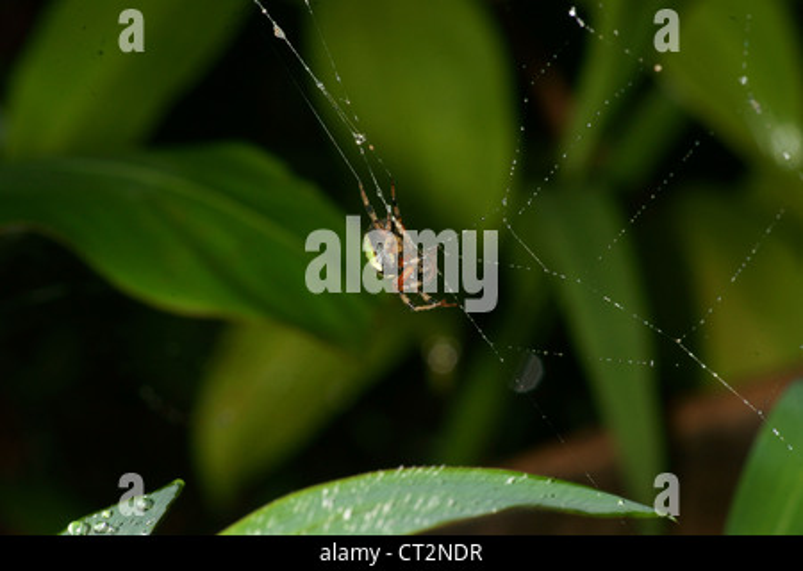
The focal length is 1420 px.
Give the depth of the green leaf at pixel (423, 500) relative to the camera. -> About 217 millimetres
